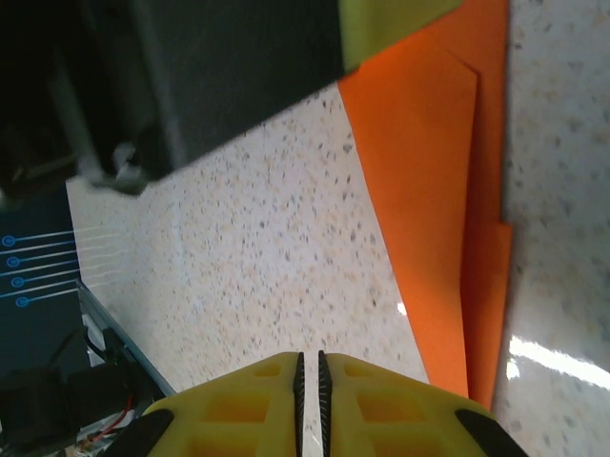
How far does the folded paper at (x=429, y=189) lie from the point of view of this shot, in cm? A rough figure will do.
Around 12 cm.

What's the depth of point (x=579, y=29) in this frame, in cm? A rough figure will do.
I'd say 9 cm.

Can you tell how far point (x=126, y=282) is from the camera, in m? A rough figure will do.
Maybe 0.42 m.

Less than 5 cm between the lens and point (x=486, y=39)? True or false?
false

